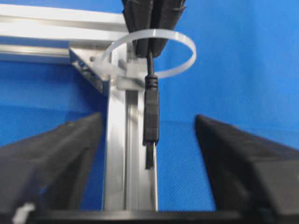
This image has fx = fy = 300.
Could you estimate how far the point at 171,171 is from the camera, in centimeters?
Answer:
Roughly 19.6 cm.
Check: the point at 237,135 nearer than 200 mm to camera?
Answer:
Yes.
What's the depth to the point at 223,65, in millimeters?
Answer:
Roughly 249 mm.
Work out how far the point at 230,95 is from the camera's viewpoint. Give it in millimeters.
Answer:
Roughly 234 mm.
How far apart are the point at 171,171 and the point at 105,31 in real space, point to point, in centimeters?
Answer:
Roughly 10.8 cm.
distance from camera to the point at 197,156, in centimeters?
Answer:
Roughly 20.4 cm.
